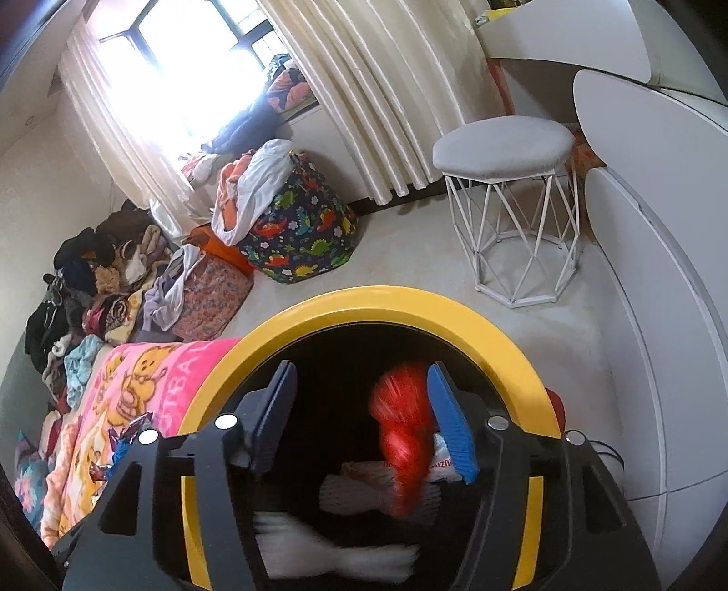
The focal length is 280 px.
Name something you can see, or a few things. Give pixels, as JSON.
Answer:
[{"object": "white curved desk", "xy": [637, 137]}]

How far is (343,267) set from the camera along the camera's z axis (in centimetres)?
122.9

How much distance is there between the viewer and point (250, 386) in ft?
0.754

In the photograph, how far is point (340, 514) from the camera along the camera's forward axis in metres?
0.256

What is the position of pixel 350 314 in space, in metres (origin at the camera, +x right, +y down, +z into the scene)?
(-0.010, 0.013, 0.216)

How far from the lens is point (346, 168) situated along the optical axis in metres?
1.243

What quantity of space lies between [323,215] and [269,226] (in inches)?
9.13

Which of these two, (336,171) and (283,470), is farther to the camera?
(336,171)

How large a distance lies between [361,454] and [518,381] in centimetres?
26.3

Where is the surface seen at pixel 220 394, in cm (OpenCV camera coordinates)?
(-12.5, 8.5, 21.3)

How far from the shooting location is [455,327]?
16.1 centimetres

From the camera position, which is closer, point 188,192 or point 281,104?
point 281,104

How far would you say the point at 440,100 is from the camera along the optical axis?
840 mm

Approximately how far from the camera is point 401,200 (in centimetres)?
132.7

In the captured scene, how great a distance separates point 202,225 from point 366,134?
3.850 ft

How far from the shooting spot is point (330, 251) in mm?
1188

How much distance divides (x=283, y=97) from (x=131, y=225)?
129.4cm
